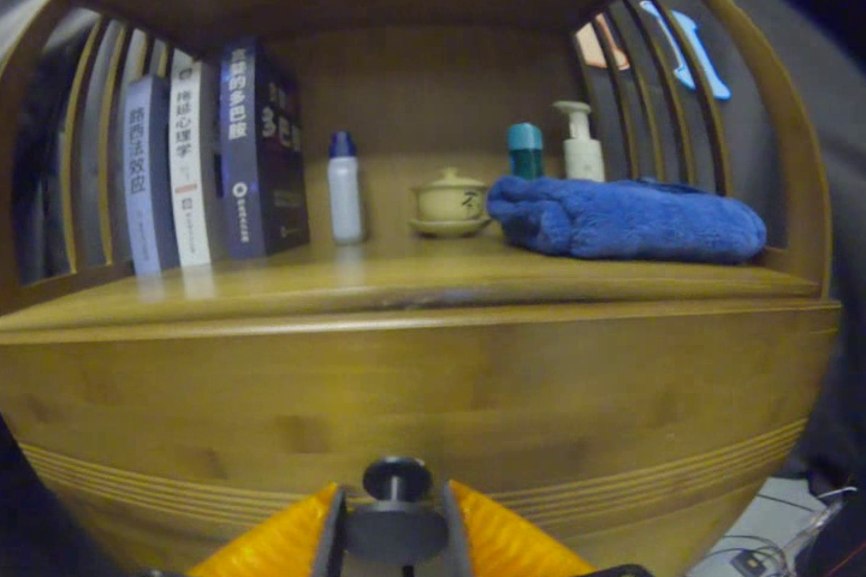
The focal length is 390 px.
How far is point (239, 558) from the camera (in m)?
0.08
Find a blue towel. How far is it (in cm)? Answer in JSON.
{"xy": [645, 219], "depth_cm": 18.3}
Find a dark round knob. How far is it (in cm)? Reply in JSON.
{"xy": [399, 477], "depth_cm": 13.8}
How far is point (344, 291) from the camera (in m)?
0.15
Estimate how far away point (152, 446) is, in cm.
15.1
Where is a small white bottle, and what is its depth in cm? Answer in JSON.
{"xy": [340, 155], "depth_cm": 36.4}
